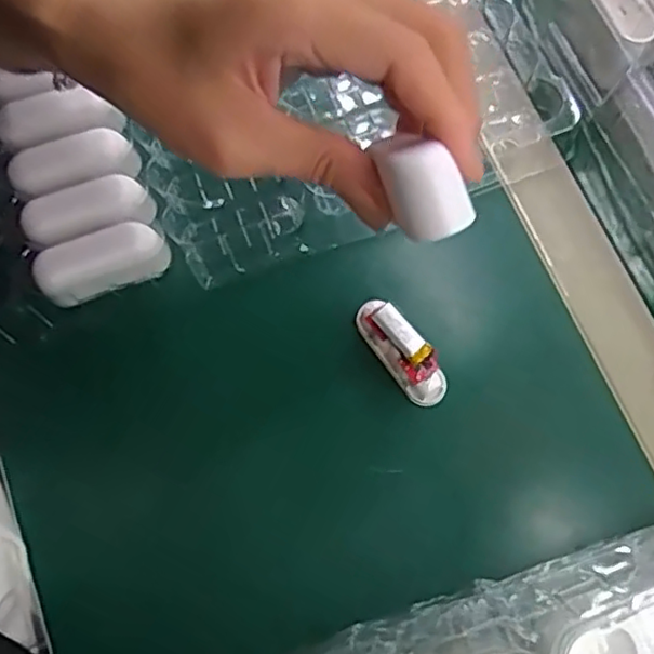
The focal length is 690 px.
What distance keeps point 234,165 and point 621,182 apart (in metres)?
0.249

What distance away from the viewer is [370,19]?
0.207 metres

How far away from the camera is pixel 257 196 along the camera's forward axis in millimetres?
393

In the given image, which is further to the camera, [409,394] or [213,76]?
[409,394]

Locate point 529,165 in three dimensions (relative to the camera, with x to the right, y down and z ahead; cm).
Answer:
(11.8, -9.3, 39.0)

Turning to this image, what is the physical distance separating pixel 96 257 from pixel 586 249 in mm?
257

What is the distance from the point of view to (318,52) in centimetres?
21.0

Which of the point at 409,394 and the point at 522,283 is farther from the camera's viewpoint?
the point at 522,283

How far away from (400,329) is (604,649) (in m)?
0.167

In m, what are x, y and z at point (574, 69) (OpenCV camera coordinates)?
(0.139, -0.144, 0.375)

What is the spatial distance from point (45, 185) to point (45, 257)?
0.044m

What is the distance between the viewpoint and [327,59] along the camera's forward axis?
8.34 inches

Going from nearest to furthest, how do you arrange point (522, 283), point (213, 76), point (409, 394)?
point (213, 76)
point (409, 394)
point (522, 283)

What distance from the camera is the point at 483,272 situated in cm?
45.3

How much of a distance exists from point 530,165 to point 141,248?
22.0 cm

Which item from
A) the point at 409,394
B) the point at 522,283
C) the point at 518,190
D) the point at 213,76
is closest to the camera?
the point at 213,76

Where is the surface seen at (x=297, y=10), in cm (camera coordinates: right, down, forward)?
(-0.7, -9.1, 20.5)

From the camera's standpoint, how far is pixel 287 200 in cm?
39.1

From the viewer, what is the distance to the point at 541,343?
453mm

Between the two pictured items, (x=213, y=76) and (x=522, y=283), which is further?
(x=522, y=283)

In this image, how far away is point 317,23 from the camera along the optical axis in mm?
205

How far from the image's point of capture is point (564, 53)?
1.239ft

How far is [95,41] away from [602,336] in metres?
0.268
